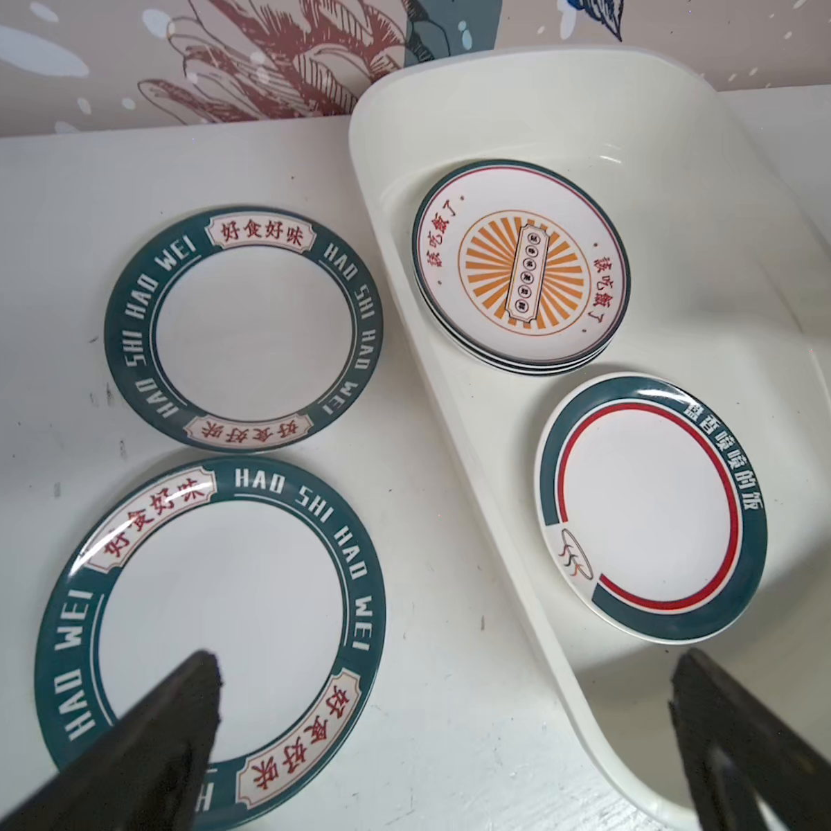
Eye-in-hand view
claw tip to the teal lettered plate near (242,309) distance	31 cm
